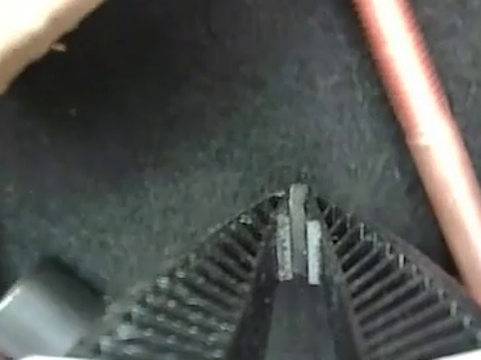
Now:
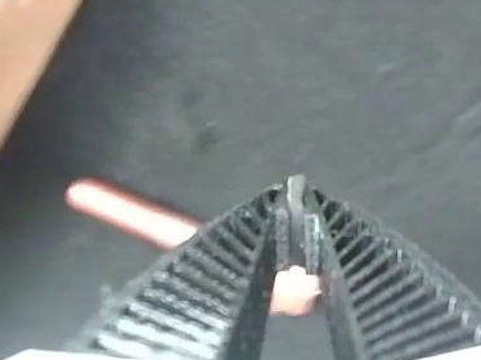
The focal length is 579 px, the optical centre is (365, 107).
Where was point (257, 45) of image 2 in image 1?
out of view
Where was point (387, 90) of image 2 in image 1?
out of view
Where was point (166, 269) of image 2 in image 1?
on the gripper
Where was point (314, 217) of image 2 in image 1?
moved
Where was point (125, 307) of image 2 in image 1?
on the gripper
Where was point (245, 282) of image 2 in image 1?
on the gripper
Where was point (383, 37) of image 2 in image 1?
out of view
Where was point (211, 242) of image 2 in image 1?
on the gripper
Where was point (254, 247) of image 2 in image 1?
on the gripper
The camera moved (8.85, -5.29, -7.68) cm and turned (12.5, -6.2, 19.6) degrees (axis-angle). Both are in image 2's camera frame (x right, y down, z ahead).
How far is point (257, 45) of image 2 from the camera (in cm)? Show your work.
Match in image 1: out of view, so can't triangulate
Estimated depth ≈ 17.9 cm
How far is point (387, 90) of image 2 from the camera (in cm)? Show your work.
Match in image 1: out of view, so can't triangulate
Estimated depth ≈ 17.6 cm
